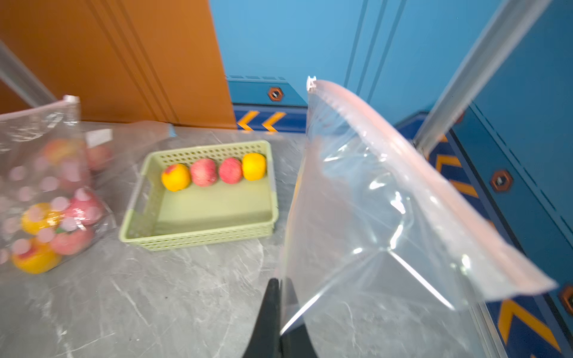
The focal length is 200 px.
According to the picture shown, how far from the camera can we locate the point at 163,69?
545 millimetres

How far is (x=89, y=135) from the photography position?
0.49 m

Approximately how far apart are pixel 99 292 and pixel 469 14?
88.8 cm

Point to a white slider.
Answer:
[311, 82]

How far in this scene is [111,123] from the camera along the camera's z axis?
69.2 cm

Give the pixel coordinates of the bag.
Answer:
[387,201]

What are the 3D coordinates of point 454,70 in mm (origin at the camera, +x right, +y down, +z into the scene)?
(411, -230, 473)

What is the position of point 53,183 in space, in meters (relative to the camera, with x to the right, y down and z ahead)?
(-0.445, 0.016, 0.394)

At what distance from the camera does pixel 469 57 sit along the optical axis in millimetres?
444

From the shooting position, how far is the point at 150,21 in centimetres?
45.8

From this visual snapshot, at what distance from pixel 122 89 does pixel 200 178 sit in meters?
0.40

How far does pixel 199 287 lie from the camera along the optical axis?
395mm

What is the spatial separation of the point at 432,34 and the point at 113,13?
704mm

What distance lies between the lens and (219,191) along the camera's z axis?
0.51 meters

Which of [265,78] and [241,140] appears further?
[241,140]

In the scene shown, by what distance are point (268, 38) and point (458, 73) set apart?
45.4 cm

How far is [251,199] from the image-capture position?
1.635ft

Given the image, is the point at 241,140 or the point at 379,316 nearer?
the point at 379,316

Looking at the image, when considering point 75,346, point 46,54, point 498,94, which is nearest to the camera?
point 75,346
